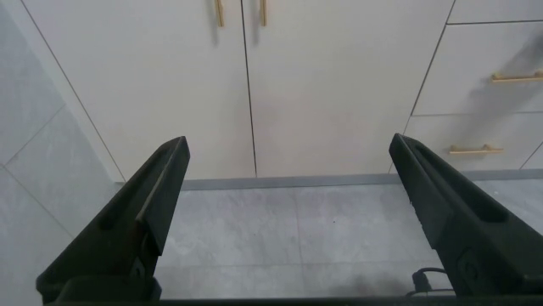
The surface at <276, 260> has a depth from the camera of 78.1 cm.
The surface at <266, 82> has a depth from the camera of 64.3 cm.
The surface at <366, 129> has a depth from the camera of 74.6 cm.
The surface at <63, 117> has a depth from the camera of 64.3 cm.
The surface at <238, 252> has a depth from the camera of 79.9 cm.
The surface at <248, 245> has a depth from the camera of 81.7 cm.
